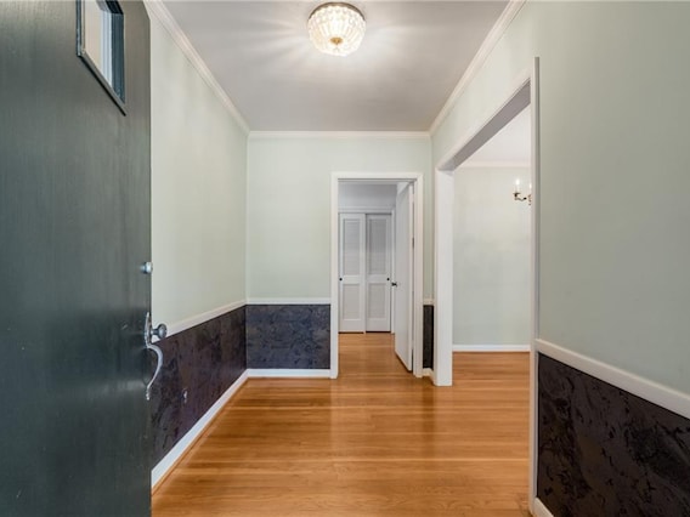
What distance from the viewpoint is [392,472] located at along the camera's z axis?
6.47 ft

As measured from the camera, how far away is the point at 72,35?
71 cm

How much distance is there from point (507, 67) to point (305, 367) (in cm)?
297

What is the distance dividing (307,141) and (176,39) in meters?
1.66

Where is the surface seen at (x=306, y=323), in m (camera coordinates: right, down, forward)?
(-0.38, 0.65, 3.62)

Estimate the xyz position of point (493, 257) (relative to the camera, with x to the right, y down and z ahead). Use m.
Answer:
(1.90, -0.01, 4.58)

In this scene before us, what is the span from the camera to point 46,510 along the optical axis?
0.64 metres

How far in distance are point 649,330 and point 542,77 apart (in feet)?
3.70

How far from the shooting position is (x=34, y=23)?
23.5 inches

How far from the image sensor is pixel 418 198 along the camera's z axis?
3.57 m

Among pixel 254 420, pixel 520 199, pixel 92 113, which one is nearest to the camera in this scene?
pixel 92 113

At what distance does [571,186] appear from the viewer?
1.35 metres

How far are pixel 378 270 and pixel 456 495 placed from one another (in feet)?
14.9

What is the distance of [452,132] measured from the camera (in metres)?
2.86

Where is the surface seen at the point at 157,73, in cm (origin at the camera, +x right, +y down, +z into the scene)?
(-96, -95, 185)

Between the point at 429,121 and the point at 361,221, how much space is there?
2.95 metres

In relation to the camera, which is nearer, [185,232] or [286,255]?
[185,232]

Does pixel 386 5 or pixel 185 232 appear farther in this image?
pixel 185 232

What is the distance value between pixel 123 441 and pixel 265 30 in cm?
205

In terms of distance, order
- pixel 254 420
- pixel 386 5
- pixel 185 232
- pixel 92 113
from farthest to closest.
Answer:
pixel 254 420 → pixel 185 232 → pixel 386 5 → pixel 92 113

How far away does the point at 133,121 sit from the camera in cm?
102

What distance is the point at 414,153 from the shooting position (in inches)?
142
